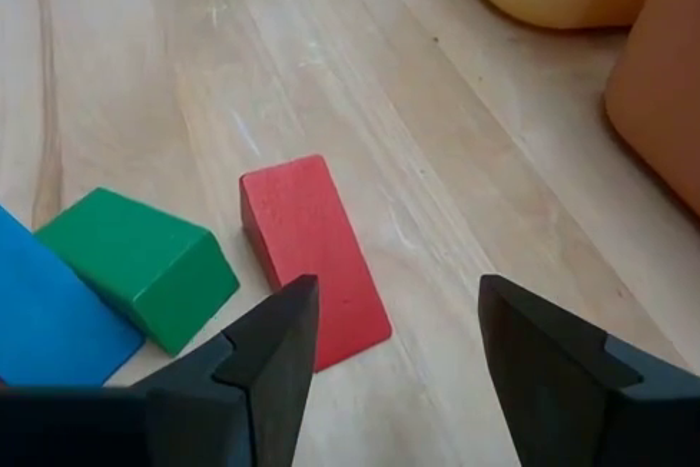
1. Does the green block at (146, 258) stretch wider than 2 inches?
No
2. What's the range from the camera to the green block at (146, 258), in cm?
About 13 centimetres
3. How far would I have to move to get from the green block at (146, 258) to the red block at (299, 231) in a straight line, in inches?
About 2 inches
